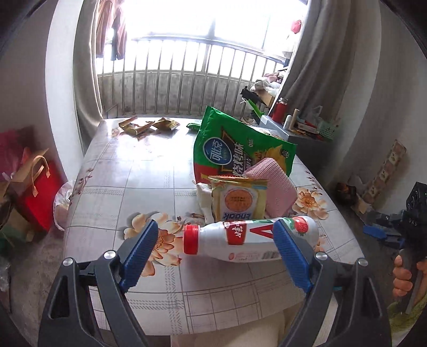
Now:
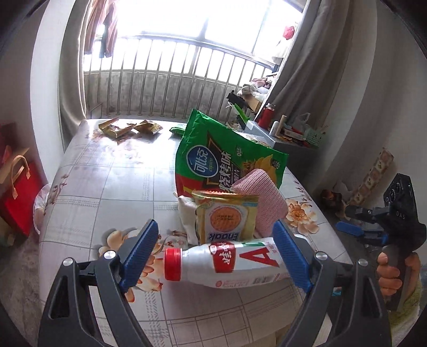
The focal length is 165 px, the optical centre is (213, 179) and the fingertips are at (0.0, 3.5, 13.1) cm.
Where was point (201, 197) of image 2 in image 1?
[216, 180]
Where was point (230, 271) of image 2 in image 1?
[241, 243]
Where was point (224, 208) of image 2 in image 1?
[237, 191]
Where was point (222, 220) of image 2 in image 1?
[235, 201]
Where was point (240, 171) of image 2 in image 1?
[252, 160]
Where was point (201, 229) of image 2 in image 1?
[216, 209]
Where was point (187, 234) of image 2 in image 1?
[205, 216]
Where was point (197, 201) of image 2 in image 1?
[213, 184]
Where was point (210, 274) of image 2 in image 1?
[224, 246]
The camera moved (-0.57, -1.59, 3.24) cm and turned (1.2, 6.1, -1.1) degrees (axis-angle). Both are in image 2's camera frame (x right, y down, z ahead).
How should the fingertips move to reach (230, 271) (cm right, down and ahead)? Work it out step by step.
Match in image 1: (241, 243)
Lens distortion: too large to triangulate
Depth ≈ 15.7 cm
Right of the camera ≈ 1.8 cm
Down from the camera ≈ 9.8 cm
From the fingertips = (right, down, depth) − fingertips = (1.8, 9.8, 15.7) − (0.0, 3.5, 13.1) = (1.8, 6.3, 2.6) cm
Is that point where the fingertips would close? no
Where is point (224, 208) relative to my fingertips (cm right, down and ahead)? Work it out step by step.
Match in image 1: (237, 191)
Lens distortion: too large to triangulate
Depth ≈ 21.5 cm
Right of the camera = (x − centre x) × depth / focal length = (224 − 213) × 21.5 / 165 = 1.4 cm
Down from the camera = (y − centre y) × depth / focal length = (208 − 179) × 21.5 / 165 = 3.8 cm
From the fingertips = (right, down, depth) − fingertips = (1.4, 3.8, 21.5) − (0.0, 3.5, 13.1) = (1.4, 0.3, 8.4) cm
Is that point where the fingertips would close? no
